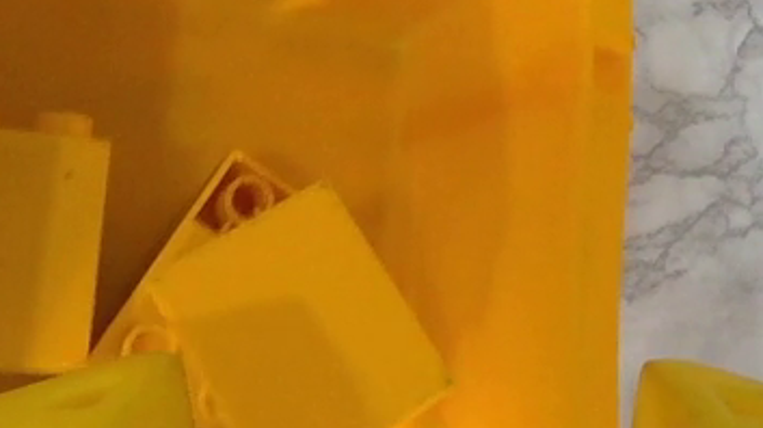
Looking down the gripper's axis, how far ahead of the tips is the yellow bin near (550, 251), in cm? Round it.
4 cm.
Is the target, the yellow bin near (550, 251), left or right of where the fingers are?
Right.
